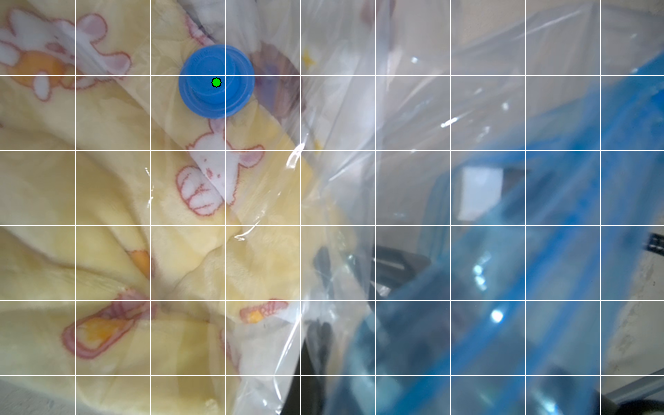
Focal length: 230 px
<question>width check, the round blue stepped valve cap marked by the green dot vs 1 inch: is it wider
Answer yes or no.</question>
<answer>Yes.</answer>
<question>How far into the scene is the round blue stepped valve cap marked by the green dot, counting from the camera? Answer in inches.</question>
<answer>Close to 6 inches.</answer>
